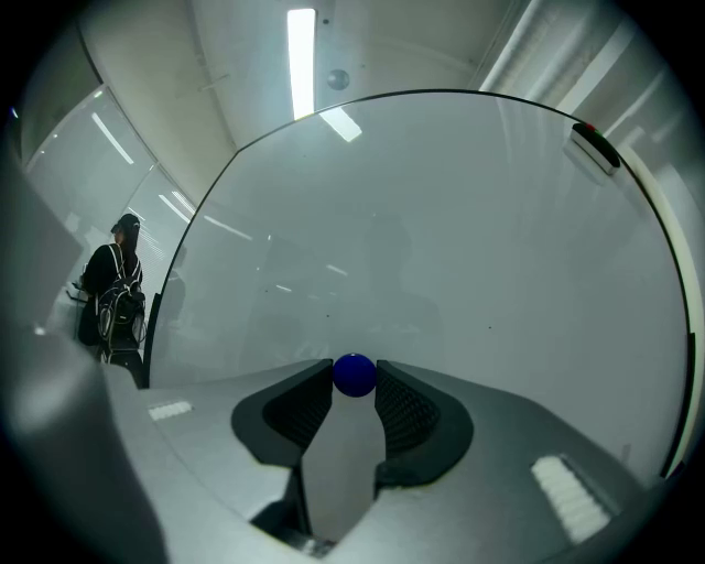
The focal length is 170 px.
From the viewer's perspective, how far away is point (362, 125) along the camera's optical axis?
24.3cm

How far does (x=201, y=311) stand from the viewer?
0.21m

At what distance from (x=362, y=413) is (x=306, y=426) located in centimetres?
5.2

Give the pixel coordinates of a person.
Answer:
(116, 292)

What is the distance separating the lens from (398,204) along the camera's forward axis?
0.16 m

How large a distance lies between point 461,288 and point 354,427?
13.5cm

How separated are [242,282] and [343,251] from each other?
5.49 inches

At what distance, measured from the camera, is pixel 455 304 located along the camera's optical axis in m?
0.11

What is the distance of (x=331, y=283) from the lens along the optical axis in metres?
0.15

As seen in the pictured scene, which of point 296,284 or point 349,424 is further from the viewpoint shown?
point 296,284

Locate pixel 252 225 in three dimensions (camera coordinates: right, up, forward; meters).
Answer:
(-0.156, 0.084, 0.226)

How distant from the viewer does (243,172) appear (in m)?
0.34

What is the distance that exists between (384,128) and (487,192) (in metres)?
0.20

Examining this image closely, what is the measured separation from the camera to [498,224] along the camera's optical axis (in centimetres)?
11.9

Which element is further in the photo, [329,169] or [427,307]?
[329,169]

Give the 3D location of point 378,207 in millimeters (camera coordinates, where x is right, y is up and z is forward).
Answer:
(25, 74, 163)

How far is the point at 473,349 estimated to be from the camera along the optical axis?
0.10 meters

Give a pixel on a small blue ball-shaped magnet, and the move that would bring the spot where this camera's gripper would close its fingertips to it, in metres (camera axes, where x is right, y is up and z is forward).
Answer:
[355, 376], offset (0.007, -0.010, -0.007)

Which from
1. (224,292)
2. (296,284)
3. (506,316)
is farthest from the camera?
(224,292)
